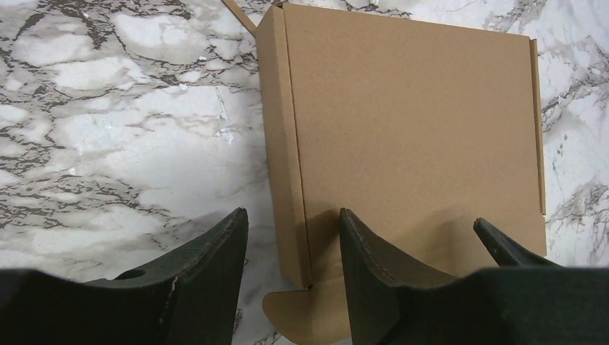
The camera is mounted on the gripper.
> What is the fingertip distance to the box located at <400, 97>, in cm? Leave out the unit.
8.6
